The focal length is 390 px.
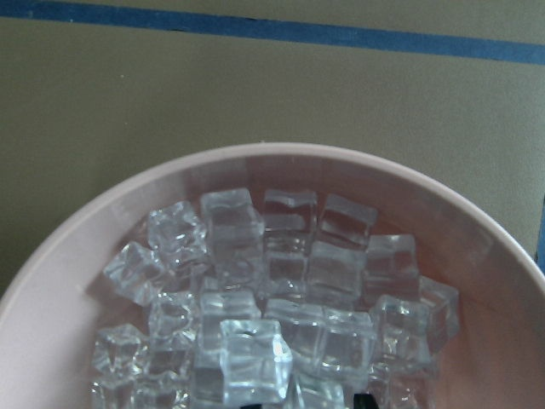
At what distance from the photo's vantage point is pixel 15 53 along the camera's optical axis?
0.687ft

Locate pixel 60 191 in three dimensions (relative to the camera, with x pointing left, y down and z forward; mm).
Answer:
(117, -7, 216)

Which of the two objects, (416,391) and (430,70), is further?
(430,70)

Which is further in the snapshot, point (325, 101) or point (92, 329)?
point (325, 101)

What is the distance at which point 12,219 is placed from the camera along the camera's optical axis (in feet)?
0.714

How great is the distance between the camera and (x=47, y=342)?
149 millimetres

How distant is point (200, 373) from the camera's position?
0.163m

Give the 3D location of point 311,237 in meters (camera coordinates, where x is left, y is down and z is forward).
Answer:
(-0.016, 0.015, 0.168)

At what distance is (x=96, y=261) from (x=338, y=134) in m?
0.133

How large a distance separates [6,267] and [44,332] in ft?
0.329

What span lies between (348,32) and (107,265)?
0.164 m

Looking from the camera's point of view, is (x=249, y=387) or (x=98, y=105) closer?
(x=249, y=387)

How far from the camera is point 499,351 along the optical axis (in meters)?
0.156

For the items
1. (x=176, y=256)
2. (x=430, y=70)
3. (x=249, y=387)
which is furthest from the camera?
(x=430, y=70)

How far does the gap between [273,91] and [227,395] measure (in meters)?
0.147

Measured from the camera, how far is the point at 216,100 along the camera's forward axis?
0.690 feet

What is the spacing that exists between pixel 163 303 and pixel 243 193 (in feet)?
0.190

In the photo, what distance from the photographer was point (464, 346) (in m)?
0.175

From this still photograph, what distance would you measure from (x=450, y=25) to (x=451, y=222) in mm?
128

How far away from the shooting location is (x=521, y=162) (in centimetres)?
21.1

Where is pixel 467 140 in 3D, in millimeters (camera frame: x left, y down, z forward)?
(-104, -34, 211)

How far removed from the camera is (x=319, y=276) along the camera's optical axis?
165mm

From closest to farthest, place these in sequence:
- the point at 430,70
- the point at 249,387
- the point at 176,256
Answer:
1. the point at 249,387
2. the point at 176,256
3. the point at 430,70
